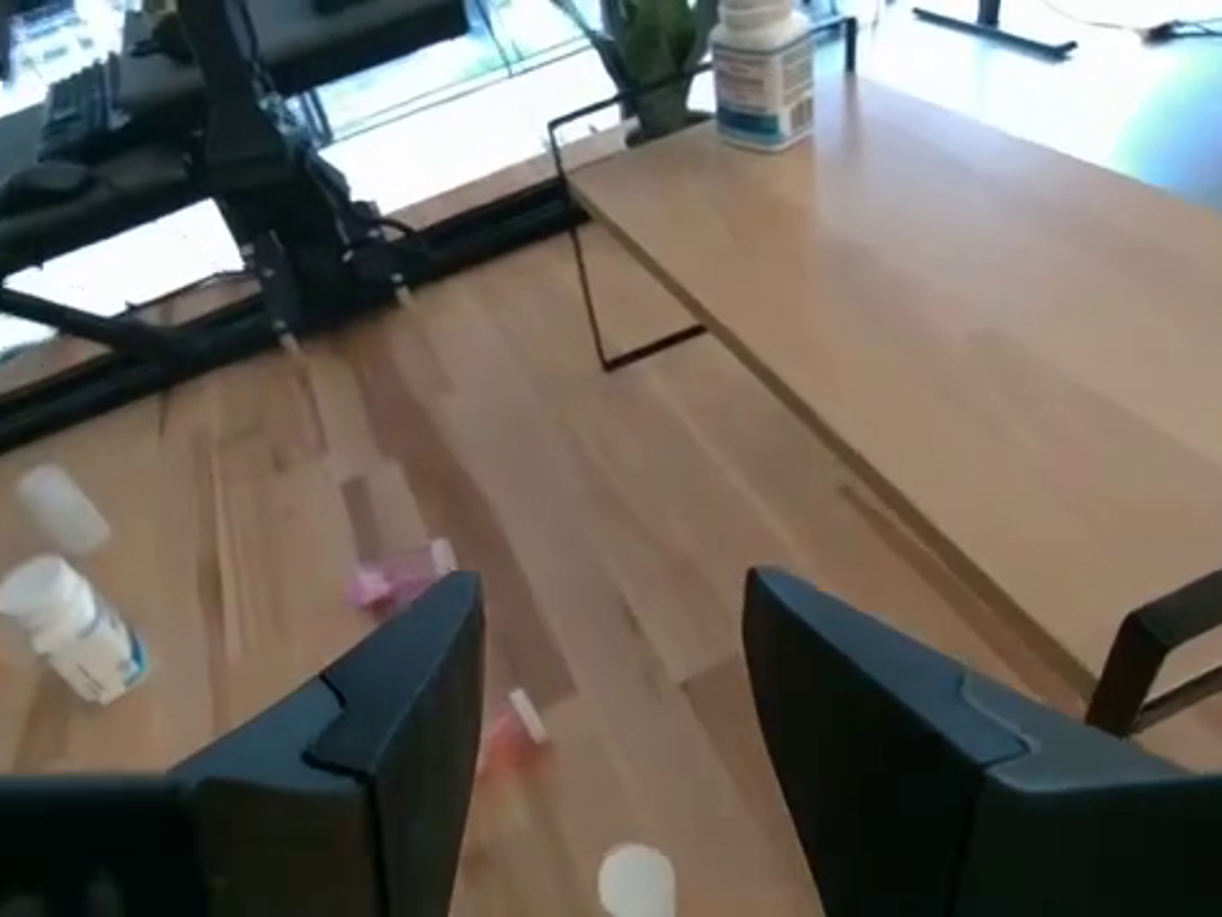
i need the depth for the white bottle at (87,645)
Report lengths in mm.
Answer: 438 millimeters
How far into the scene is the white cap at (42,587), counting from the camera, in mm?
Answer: 423 millimeters
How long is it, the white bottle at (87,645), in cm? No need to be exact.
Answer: 9 centimeters
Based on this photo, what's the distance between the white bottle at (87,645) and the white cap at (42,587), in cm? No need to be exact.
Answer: 4 centimeters
